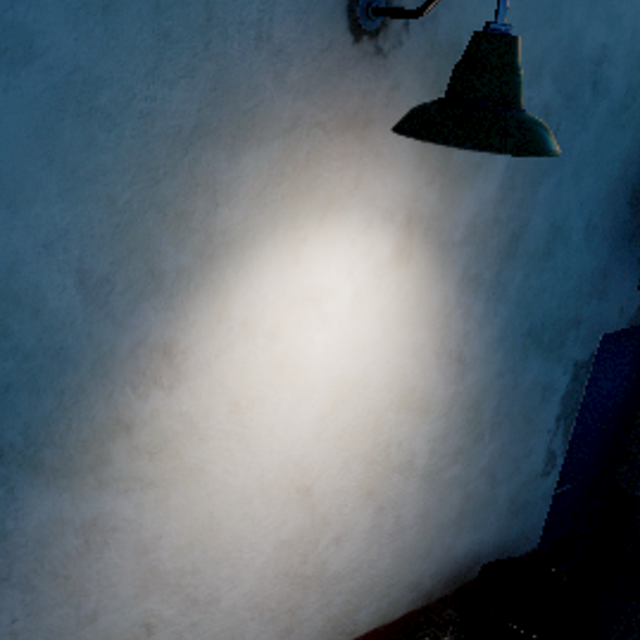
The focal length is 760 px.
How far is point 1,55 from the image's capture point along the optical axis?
5.79 feet

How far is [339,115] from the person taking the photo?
97.7 inches

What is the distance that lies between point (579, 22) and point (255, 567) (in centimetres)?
251

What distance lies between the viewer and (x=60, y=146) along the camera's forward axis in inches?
76.0

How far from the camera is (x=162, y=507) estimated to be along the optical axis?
2613 mm

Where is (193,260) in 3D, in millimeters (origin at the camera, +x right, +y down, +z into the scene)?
(-393, -181, 2323)

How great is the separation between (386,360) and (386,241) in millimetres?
522

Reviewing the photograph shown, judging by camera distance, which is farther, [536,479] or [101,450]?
[536,479]

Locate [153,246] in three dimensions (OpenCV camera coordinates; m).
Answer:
(-0.49, -0.21, 2.21)

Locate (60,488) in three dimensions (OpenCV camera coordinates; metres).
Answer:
(-0.81, 0.53, 2.31)

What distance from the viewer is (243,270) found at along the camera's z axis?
246 cm

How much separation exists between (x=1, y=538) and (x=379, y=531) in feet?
5.96

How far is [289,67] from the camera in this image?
229 cm

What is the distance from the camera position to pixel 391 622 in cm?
391

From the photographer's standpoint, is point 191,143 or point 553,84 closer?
point 191,143

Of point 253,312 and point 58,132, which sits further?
point 253,312

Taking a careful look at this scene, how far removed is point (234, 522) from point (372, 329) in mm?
910

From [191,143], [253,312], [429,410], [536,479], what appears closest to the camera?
[191,143]

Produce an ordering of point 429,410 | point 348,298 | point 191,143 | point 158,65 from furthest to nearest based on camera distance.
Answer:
1. point 429,410
2. point 348,298
3. point 191,143
4. point 158,65

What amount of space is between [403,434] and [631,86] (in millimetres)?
1831

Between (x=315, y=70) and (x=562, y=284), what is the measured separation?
74.8 inches

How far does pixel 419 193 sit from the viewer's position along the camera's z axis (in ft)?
9.39

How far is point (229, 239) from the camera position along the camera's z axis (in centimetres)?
238
